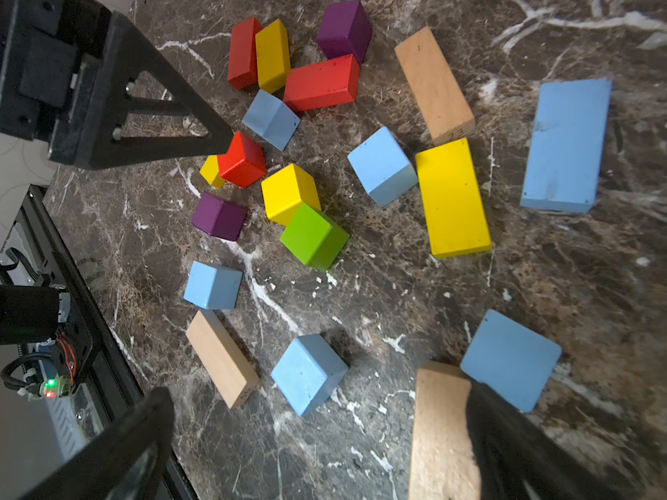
Input: Of the statements the brick seen at <322, 84> is nearer or the blue cube seen at <566, 153> is nearer, regarding closeness to the lens, which one holds?
Output: the blue cube is nearer
Input: If you rotated the image a half turn, which side of the brick seen at <322, 84> would the blue cube seen at <566, 153> be on, left or right?
Output: left
Input: Sweeping your gaze from the left side of the picture, which of the brick seen at <322, 84> or the blue cube seen at <566, 153> would you notice later?
Output: the blue cube
Input: If the two objects were actually the same size, which would look bigger in the image, the blue cube seen at <566, 153> or the brick seen at <322, 84>?
Output: the blue cube
